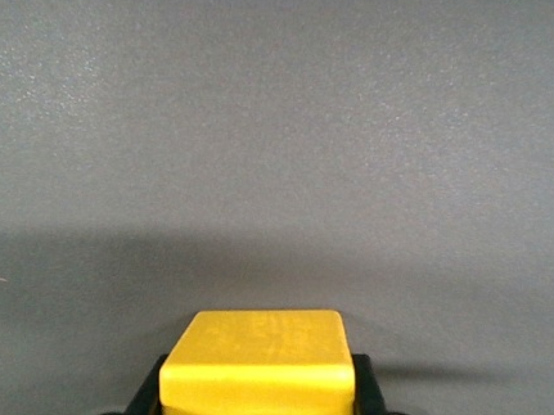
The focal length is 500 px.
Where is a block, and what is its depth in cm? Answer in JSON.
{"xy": [255, 382], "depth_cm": 12.4}
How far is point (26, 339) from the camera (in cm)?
17.1
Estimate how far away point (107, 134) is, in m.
0.167
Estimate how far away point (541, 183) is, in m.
0.169
